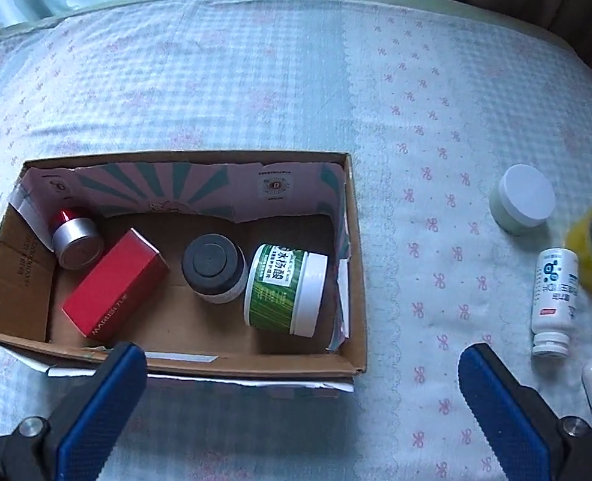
distance from camera to the red carton at 114,292?
(A) 271.4 centimetres
(B) 29.5 centimetres
(C) 129.5 centimetres
(D) 61.8 centimetres
(B) 29.5 centimetres
what is the distance from camera to the black-lidded jar at 214,268 minus the distance to the cardboard box at 358,307
(A) 4.1 centimetres
(B) 6.2 centimetres
(C) 9.5 centimetres
(D) 2.7 centimetres
(B) 6.2 centimetres
Compute the depth of the white-lidded jar at 523,199 in camera coordinates.
(A) 33.2 centimetres
(B) 58.1 centimetres
(C) 19.0 centimetres
(A) 33.2 centimetres
Give the depth of the green-labelled white jar at 286,289 relative to the camera.
(A) 13.8 centimetres
(B) 26.8 centimetres
(C) 52.2 centimetres
(B) 26.8 centimetres
how far is pixel 140,306 from the green-labelled white jar at 286,289 in real life
(A) 25.4 centimetres
(B) 16.0 centimetres
(C) 63.9 centimetres
(D) 40.3 centimetres
(B) 16.0 centimetres
How far back is pixel 360,170 relative to pixel 140,306, as seen by the camera?
(A) 1.4 centimetres
(B) 10.8 centimetres
(C) 2.8 centimetres
(D) 5.5 centimetres
(D) 5.5 centimetres
How far back from the lens is the white bottle at 556,304?
(A) 6.1 centimetres
(B) 13.2 centimetres
(C) 28.4 centimetres
(C) 28.4 centimetres
What depth does the camera see pixel 281,358 at?
(A) 28.0 centimetres
(B) 18.7 centimetres
(C) 12.5 centimetres
(D) 8.4 centimetres
(A) 28.0 centimetres
